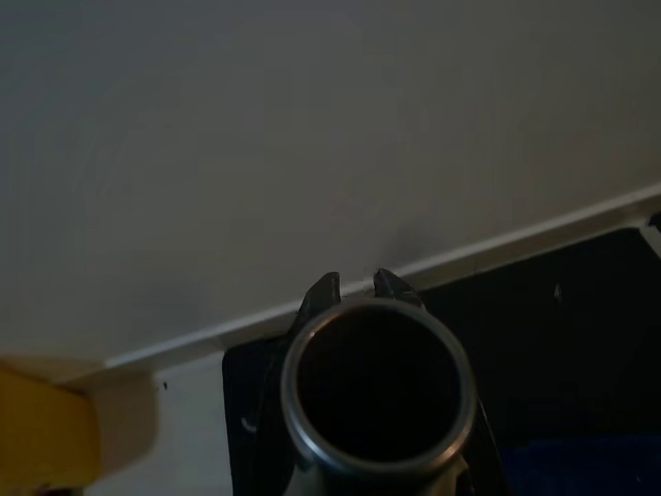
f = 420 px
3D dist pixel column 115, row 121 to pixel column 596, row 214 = 28 inches
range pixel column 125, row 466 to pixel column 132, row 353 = 8 inches
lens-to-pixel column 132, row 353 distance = 30 inches
